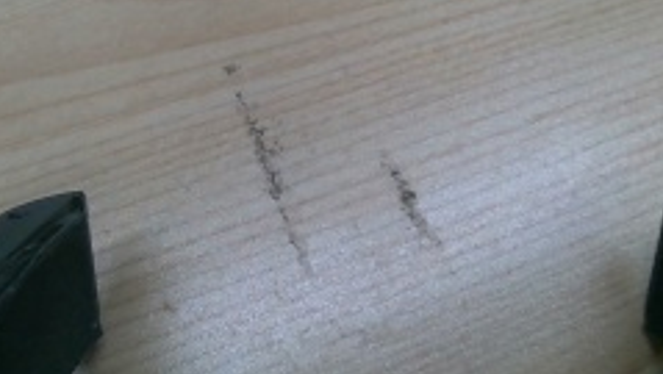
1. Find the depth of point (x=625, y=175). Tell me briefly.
Depth: 10.7cm.
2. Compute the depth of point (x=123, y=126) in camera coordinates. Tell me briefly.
Looks like 11.0cm.
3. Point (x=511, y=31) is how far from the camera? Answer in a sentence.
That's 11.8cm.
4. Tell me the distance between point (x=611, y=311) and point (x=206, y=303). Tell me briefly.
Roughly 6.5cm in a straight line.
